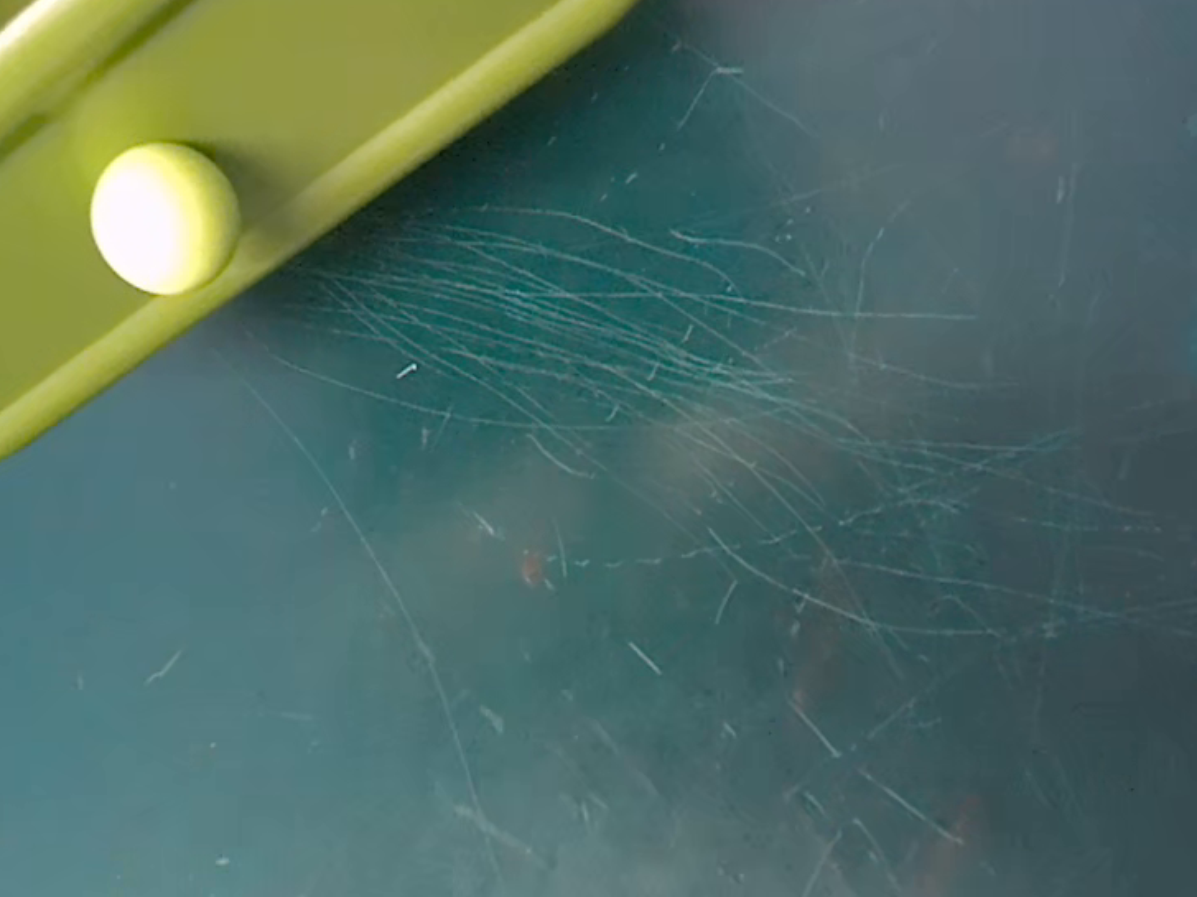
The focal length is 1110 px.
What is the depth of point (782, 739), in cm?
21.6
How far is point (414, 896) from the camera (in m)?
0.242
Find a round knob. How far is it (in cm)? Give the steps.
Location: (168, 206)
Opposite edges: (91, 219), (239, 219)
Apparent span = 239 − 91 = 148 px
Actual span ≈ 2.4 cm
Depth = focal length × actual span / apparent span = 1110 × 2.4 / 148 = 18.0 cm
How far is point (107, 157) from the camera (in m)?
0.191
